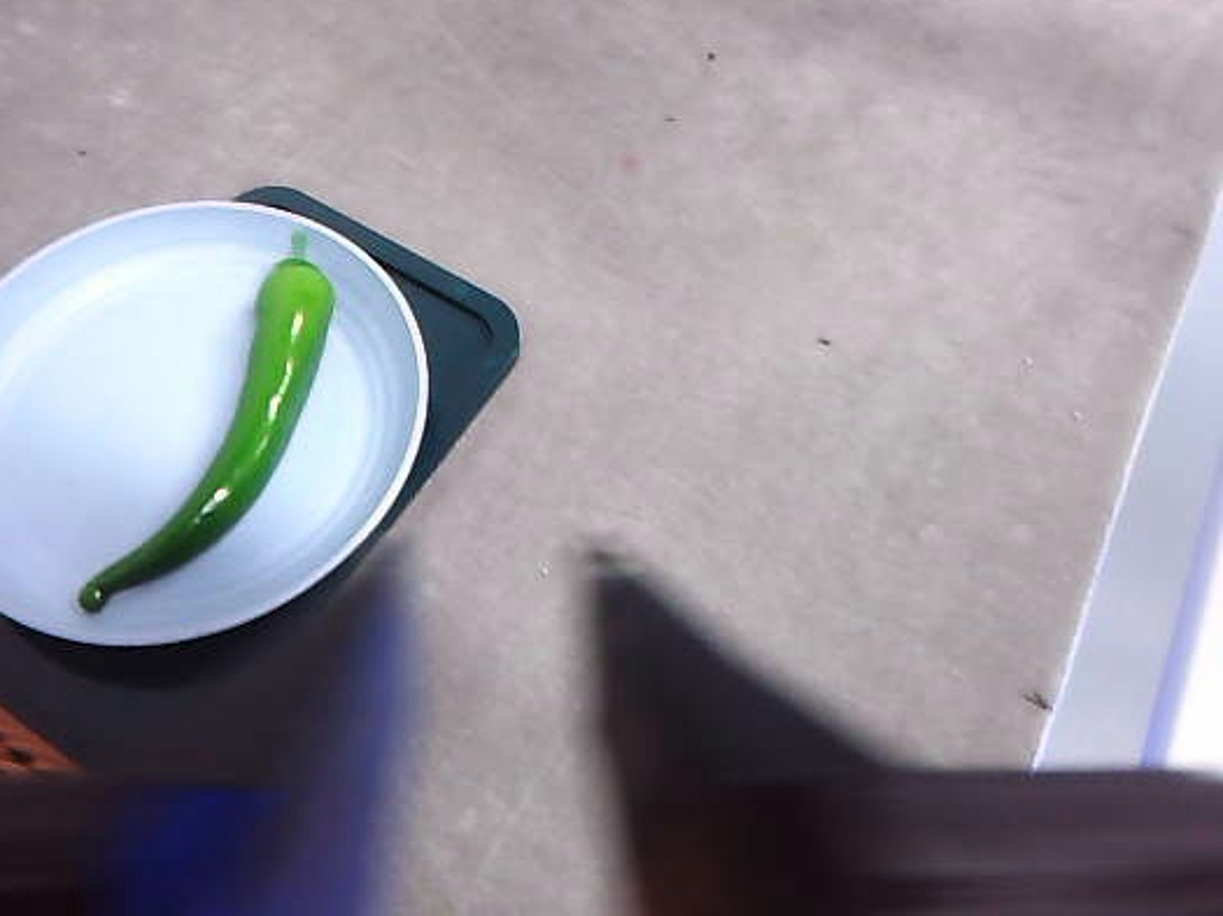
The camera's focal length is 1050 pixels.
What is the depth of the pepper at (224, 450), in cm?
43.7
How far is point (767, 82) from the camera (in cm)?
54.5
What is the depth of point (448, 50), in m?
0.564
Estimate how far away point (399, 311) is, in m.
0.450
